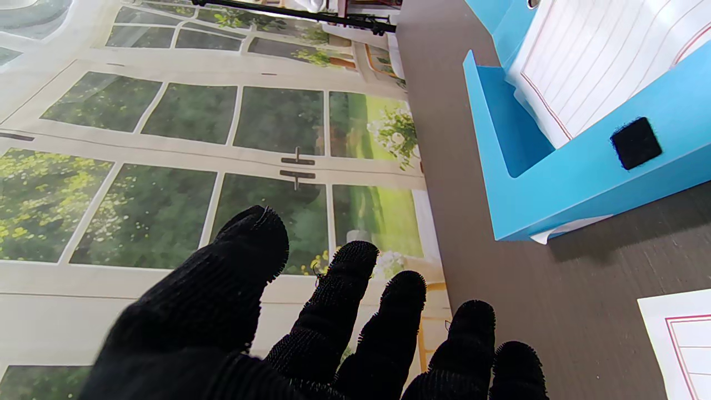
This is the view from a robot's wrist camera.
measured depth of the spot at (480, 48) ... 44.0 cm
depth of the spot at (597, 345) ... 25.5 cm
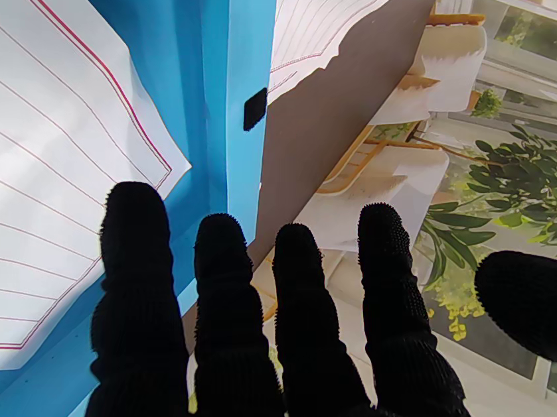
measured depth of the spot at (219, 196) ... 31.1 cm
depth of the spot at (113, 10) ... 17.7 cm
